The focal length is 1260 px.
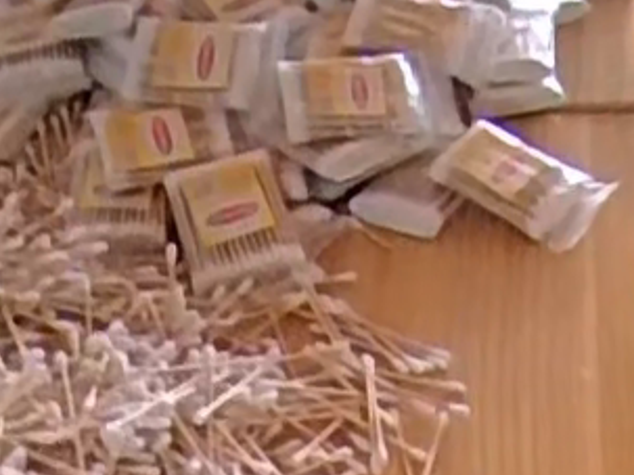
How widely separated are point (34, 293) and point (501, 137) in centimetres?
28.4

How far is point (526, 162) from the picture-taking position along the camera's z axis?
72.1 centimetres

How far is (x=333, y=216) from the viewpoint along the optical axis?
2.384 ft

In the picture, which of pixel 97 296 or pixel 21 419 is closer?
pixel 21 419

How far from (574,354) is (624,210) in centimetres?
13.3

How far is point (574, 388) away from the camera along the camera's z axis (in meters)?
0.608

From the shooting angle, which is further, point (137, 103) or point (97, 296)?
point (137, 103)

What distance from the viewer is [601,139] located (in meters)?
0.785

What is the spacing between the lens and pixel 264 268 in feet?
2.232

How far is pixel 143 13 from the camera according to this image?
801 millimetres

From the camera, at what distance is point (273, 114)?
73.4 centimetres

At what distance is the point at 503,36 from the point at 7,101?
31.4cm

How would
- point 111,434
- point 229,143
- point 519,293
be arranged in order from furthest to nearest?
point 229,143
point 519,293
point 111,434

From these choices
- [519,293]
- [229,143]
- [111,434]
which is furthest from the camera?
[229,143]

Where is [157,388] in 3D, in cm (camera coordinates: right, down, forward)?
(-7.2, 6.8, 57.6)

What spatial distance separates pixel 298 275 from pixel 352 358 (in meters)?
0.071

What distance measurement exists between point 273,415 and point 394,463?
0.203 ft

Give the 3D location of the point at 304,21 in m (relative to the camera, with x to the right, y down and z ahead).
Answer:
(-0.008, -0.134, 0.784)

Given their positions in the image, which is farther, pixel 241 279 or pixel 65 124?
pixel 65 124

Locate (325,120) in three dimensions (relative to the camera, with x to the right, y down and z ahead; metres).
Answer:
(0.005, -0.067, 0.721)

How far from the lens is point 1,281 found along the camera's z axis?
61.9 cm

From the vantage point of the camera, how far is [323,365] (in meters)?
0.630

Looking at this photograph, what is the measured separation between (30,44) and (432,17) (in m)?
0.253
